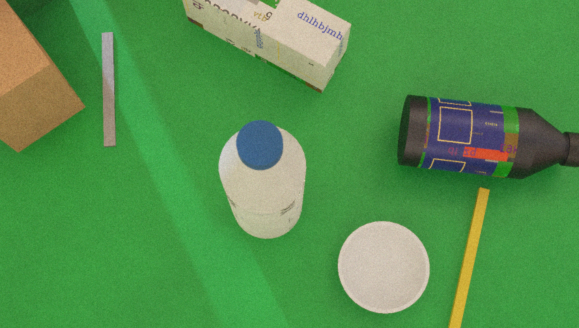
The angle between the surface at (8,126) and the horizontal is 90°.
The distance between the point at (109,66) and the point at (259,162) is 27.9cm.
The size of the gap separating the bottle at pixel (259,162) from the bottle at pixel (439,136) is 8.8cm.
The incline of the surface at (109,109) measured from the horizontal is 0°.
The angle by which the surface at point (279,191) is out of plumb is 25°.
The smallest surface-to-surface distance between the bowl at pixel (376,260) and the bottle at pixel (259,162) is 4.5cm.
